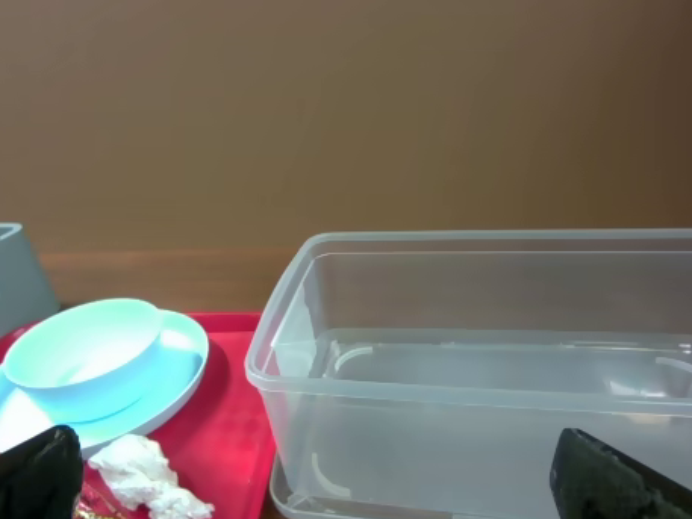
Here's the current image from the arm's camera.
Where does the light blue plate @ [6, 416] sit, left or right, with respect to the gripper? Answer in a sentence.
To reach the light blue plate @ [6, 416], the hand has to go left.

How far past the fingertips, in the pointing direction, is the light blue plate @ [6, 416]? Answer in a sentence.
Along the gripper's pointing direction, the light blue plate @ [6, 416] lies ahead of the fingertips by 22.2 cm.

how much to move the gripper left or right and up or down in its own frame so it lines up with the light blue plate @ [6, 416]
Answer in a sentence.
Aligning the claw with the light blue plate @ [6, 416] in gripper coordinates takes 24.1 cm left and 18.8 cm down.

